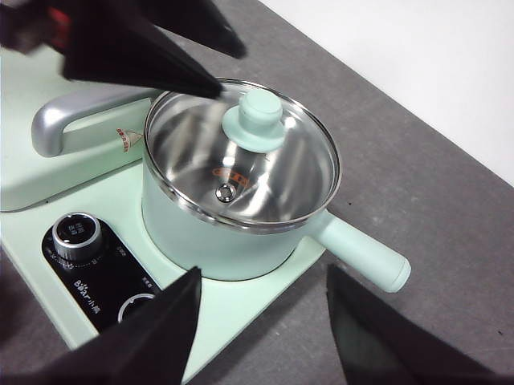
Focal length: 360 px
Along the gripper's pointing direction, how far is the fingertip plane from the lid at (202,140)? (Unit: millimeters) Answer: 193 millimeters
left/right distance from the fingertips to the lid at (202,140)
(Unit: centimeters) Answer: 5.1 centimeters to the left
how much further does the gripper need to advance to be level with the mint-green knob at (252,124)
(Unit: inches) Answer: 6.1 inches
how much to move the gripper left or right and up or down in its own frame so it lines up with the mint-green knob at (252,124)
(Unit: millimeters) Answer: 8 millimeters to the left, 23 millimeters up
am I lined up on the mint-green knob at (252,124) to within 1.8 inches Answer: Yes
